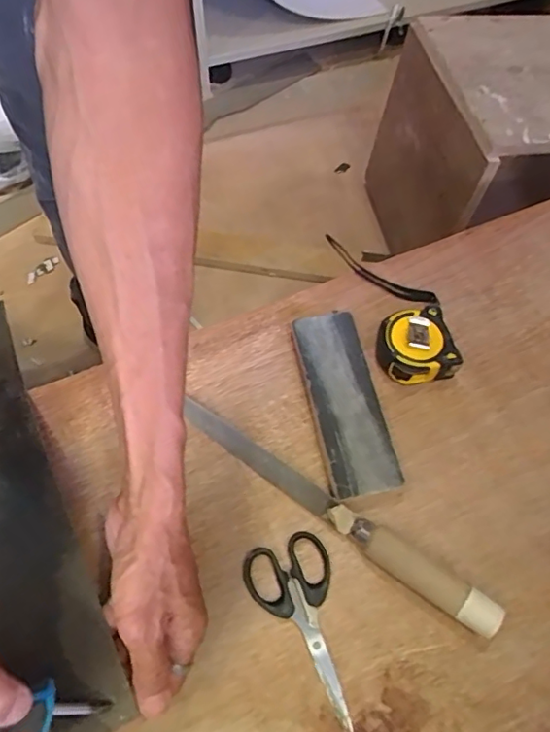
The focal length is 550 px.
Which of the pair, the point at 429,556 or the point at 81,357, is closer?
the point at 429,556

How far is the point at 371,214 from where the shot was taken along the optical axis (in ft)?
3.876

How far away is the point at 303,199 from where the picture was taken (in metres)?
1.196

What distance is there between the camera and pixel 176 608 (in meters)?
0.329

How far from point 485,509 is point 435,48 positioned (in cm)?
73.0

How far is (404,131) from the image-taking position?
3.199 ft

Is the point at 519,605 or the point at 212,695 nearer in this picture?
the point at 212,695

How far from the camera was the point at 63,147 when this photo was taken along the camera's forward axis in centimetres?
26.6

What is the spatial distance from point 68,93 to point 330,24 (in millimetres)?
1537

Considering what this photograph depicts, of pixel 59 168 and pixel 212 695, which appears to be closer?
pixel 59 168

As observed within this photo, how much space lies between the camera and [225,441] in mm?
478

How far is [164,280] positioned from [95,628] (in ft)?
0.787

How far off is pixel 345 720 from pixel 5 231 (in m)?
1.038

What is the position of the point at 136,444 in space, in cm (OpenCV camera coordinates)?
(-8.2, 4.6, 32.3)

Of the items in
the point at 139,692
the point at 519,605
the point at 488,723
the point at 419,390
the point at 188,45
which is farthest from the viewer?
the point at 419,390

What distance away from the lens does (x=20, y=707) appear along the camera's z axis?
29.6 centimetres

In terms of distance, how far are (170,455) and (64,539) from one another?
0.477 feet

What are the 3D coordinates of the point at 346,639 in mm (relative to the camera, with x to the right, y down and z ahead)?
(53, 204, 408)

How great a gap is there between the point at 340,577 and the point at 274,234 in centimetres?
83.3

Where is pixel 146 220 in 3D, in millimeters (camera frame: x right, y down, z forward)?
(-65, -73, 275)

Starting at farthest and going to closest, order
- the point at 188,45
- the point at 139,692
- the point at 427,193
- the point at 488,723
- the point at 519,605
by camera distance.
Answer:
the point at 427,193 > the point at 519,605 > the point at 488,723 > the point at 139,692 > the point at 188,45

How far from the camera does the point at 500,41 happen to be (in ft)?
2.851

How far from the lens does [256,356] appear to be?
0.537 meters
